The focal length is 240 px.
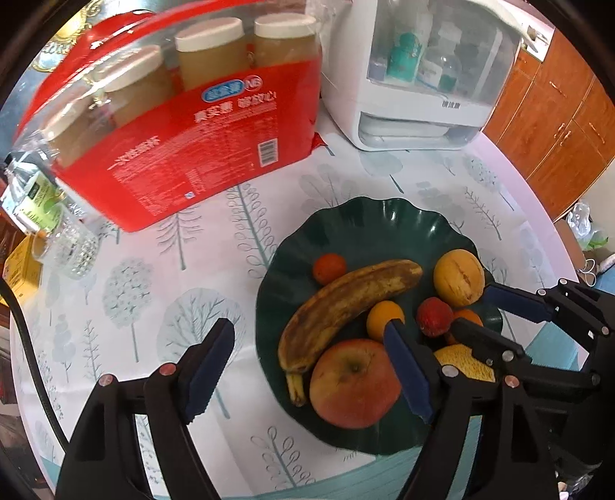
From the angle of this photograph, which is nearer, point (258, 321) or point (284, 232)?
point (258, 321)

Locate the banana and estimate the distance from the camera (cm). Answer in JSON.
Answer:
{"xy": [346, 304], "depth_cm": 17.3}

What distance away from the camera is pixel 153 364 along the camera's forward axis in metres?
0.18

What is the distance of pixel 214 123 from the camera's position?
169 millimetres

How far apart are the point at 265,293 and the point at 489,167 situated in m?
0.42

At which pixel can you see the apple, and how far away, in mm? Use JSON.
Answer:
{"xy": [352, 385], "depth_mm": 129}

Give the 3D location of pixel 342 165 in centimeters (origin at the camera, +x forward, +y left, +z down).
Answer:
(28.1, -4.6, -12.1)

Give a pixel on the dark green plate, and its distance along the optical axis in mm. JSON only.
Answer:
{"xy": [384, 223], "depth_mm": 224}

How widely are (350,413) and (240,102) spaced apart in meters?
0.25

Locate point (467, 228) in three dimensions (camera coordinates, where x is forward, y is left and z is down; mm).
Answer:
(245, -203, -40)

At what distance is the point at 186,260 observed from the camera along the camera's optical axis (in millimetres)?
226

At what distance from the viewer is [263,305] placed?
183mm

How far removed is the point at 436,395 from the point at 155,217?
297 mm

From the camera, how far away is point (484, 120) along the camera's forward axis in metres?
0.23

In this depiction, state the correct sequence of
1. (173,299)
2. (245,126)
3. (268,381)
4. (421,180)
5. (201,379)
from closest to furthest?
(201,379), (268,381), (245,126), (173,299), (421,180)

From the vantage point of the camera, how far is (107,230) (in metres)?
0.24

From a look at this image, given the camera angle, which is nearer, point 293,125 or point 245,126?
point 245,126

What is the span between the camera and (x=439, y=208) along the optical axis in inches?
10.07

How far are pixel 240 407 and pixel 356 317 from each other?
12.7 cm

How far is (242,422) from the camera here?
165mm
